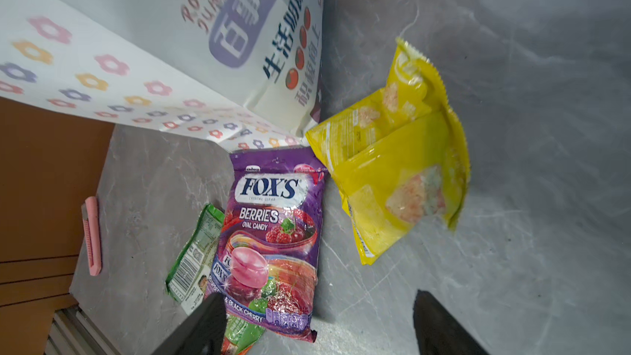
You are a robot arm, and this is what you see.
Q1. When listing objects in order starting from the image's left edge, does the yellow packet at (389,146) come after or before the gripper?
A1. After

Q2. Which direction, right or left, would you tug the green packet at (187,279) to get it farther from the middle of the image?
A2. Left

Q3. Which direction, right or left in the image, do you nudge the yellow packet at (389,146) to move it farther from the green packet at (187,279)?
A3. Right

